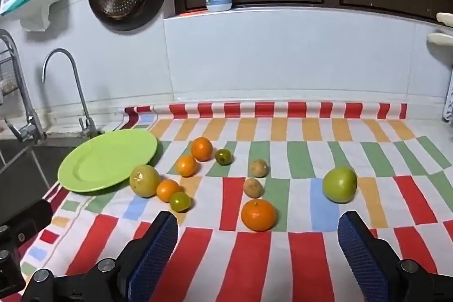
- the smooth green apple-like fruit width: 48 mm
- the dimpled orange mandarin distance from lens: 290 mm
